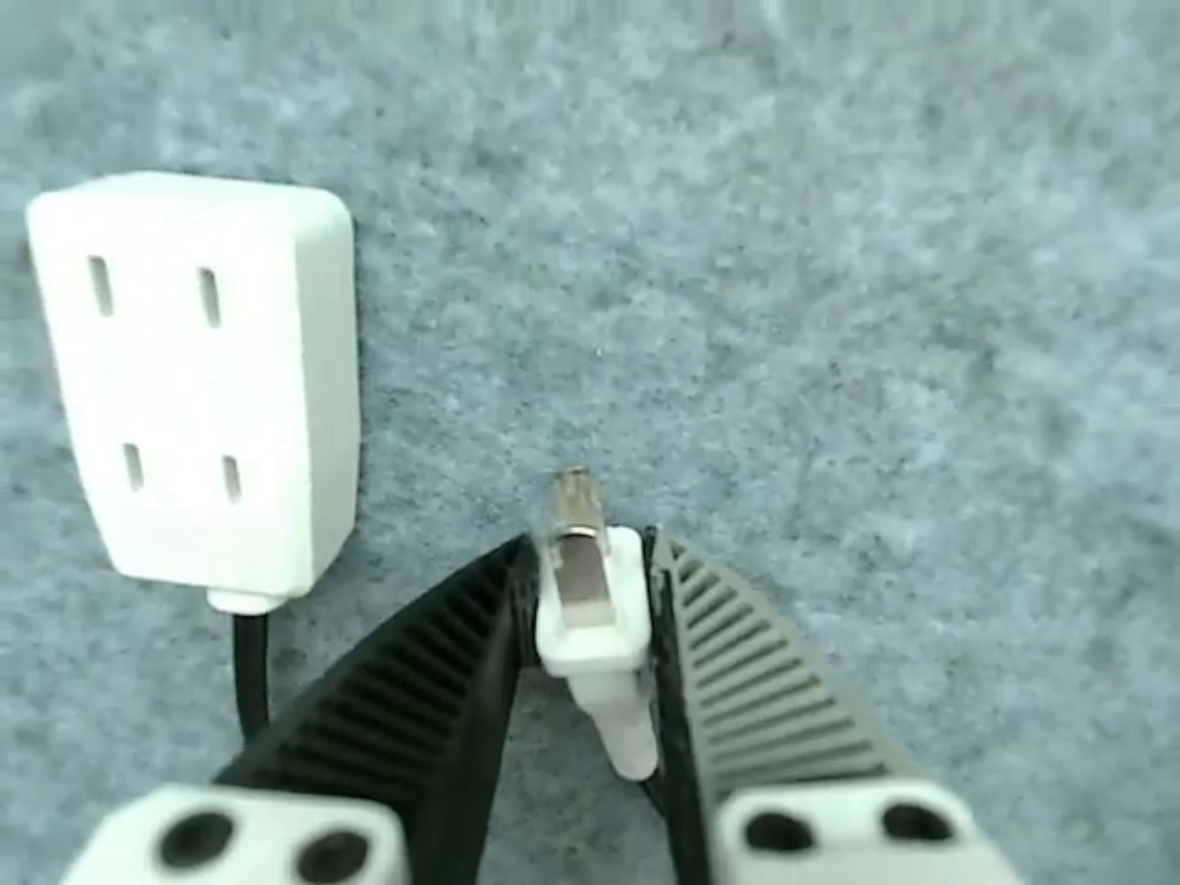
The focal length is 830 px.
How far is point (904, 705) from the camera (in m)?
0.136
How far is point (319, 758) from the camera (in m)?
0.084
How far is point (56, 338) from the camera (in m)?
0.095
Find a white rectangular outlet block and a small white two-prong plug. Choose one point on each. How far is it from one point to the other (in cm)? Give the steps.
White rectangular outlet block: pixel (194, 380), depth ~ 9.5 cm
Small white two-prong plug: pixel (590, 620), depth ~ 11.2 cm
Offset in the image plane ~ 5.5 cm
Depth offset = 11.2 - 9.5 = 1.7 cm
Total distance = sqrt(offset in the image plane**2 + depth offset**2) = sqrt(5.5**2 + 1.7**2) = 5.8 cm
